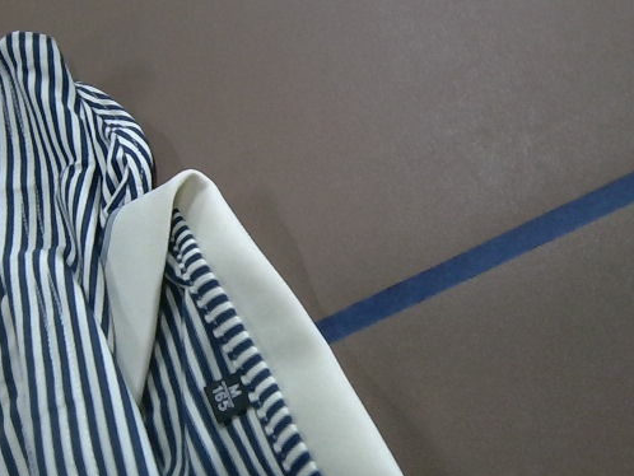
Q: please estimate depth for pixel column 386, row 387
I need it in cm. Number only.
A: 19.9
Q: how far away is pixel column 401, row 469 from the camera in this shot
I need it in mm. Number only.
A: 187
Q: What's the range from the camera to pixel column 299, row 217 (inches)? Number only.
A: 9.4
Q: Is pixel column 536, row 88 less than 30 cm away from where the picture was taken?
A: yes
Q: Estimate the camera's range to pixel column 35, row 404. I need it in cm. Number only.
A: 21.4
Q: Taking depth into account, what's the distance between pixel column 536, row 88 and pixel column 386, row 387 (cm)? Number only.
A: 12.8
